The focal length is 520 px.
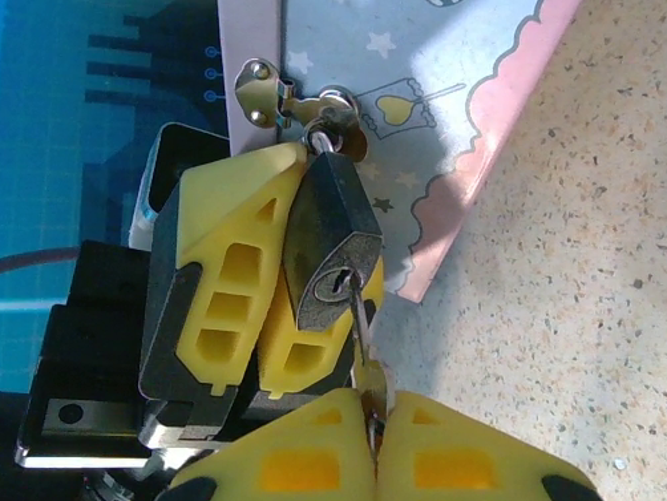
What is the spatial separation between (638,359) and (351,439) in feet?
0.443

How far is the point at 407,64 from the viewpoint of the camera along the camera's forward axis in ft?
0.376

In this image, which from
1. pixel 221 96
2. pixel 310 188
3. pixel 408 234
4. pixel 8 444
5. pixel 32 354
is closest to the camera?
pixel 310 188

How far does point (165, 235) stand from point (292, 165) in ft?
0.144

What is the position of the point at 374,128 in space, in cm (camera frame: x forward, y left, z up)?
(12.9, -1.0, 3.1)

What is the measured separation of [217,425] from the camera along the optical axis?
0.483ft

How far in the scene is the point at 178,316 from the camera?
129 mm

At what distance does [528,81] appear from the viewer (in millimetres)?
107

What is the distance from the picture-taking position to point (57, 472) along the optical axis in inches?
7.93

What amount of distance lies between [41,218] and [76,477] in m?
0.600

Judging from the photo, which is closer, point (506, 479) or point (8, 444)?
point (506, 479)

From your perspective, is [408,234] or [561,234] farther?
[561,234]

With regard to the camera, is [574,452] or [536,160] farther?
[536,160]

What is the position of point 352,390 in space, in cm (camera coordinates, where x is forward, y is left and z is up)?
(9.1, -0.3, -2.4)

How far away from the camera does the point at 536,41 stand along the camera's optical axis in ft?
0.330

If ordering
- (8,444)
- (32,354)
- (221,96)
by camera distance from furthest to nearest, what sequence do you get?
(221,96) > (32,354) > (8,444)

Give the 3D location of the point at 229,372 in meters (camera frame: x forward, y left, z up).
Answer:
(0.140, 0.027, -0.032)

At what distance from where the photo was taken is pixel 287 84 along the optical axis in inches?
5.06

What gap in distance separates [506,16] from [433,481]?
0.086 metres

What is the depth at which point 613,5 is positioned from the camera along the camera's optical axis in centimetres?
17.5

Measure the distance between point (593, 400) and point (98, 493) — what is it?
18.4 centimetres

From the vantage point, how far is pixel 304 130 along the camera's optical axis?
13.2 centimetres

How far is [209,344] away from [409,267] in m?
0.063
